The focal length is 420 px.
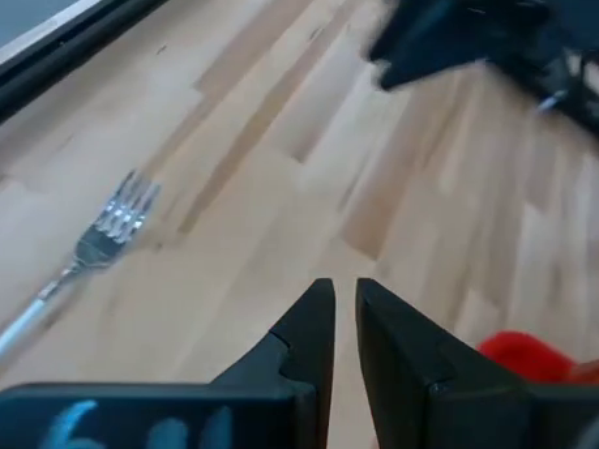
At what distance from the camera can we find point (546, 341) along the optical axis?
37.4 centimetres

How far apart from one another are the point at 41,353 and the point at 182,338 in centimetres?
7.5

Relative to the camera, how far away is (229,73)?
1.233 ft

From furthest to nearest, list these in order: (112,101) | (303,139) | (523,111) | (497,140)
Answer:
1. (523,111)
2. (497,140)
3. (303,139)
4. (112,101)

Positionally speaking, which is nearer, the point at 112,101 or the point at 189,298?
the point at 189,298

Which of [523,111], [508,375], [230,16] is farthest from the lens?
[523,111]

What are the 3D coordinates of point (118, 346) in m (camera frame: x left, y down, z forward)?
(0.106, 0.072, 0.249)

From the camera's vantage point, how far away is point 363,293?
98 millimetres

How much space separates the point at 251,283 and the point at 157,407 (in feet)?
0.867

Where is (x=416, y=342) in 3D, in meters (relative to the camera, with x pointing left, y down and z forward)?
(-0.020, 0.020, 0.070)

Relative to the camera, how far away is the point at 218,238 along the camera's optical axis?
11.94 inches

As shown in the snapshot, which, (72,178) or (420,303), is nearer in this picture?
(72,178)

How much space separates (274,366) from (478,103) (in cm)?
51.9

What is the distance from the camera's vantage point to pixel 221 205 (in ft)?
1.035

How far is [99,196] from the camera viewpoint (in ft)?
0.936

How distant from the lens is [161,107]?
33.5 centimetres

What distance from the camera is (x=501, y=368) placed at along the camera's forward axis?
6.1cm

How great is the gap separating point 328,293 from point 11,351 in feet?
0.712

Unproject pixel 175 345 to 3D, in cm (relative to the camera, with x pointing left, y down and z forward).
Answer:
(7.6, 7.4, 26.1)

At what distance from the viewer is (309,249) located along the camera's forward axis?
0.327 m

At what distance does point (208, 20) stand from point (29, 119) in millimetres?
187

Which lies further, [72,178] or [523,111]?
[523,111]
